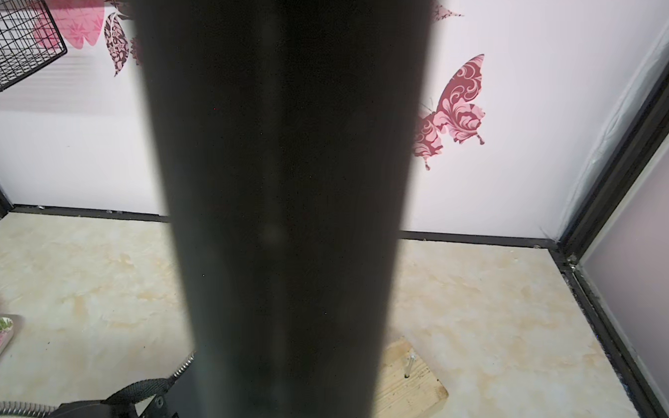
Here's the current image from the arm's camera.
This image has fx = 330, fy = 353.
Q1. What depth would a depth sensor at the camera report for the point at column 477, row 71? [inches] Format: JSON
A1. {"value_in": 20.6}

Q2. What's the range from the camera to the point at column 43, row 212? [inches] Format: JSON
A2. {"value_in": 26.8}

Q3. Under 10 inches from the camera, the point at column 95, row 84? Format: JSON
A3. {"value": false}

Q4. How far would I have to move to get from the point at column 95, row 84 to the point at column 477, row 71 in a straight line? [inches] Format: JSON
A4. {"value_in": 24.9}

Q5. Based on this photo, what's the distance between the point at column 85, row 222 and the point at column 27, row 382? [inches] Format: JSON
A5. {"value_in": 12.7}

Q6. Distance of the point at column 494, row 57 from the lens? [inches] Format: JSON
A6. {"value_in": 20.1}

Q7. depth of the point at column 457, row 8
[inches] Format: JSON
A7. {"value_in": 18.5}

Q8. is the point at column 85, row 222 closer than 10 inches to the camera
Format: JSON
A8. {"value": false}

